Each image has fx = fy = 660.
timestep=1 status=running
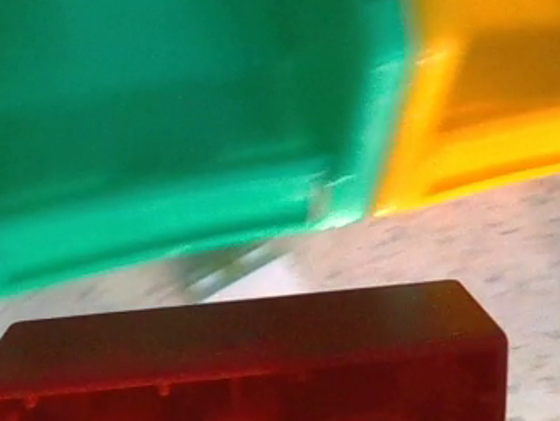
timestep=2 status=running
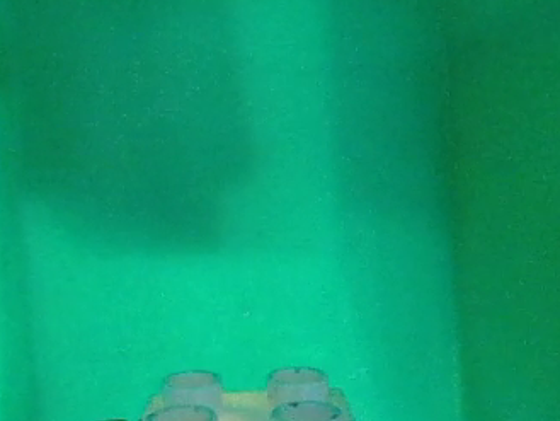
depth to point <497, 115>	13.6 cm
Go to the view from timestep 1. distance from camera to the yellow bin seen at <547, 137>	20.0 cm
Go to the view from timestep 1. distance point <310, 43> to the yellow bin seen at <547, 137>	7.5 cm
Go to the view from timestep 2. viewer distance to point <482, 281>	14.5 cm
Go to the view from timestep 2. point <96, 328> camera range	14.8 cm
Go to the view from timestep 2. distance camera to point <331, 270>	15.4 cm
